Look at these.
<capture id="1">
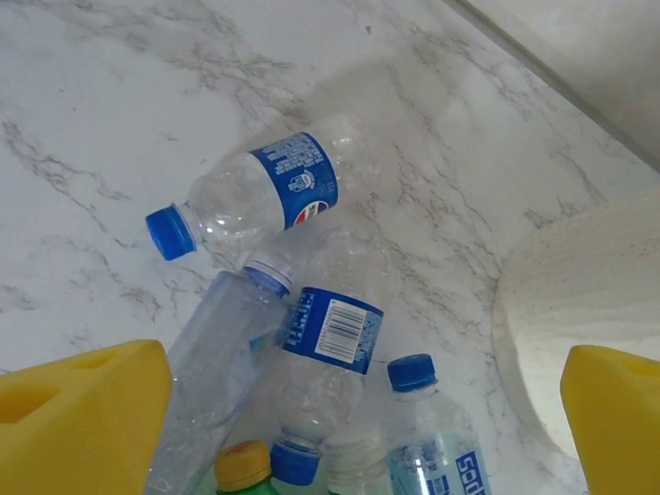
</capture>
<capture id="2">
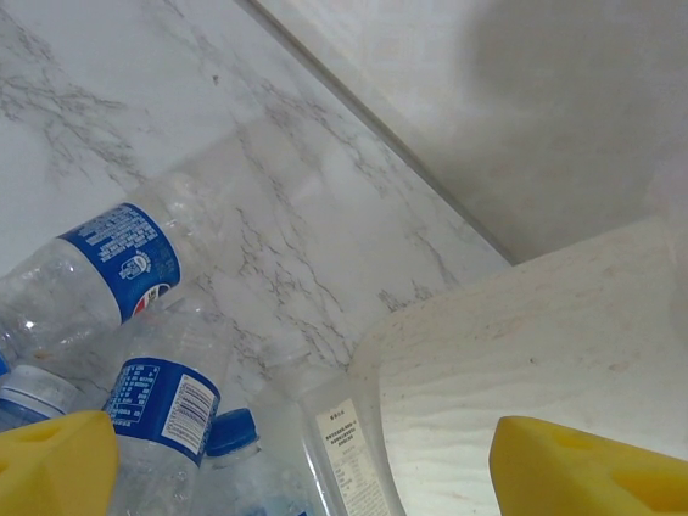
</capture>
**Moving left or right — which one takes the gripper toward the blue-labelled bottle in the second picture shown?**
left

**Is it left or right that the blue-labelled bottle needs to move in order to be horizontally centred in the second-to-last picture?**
left

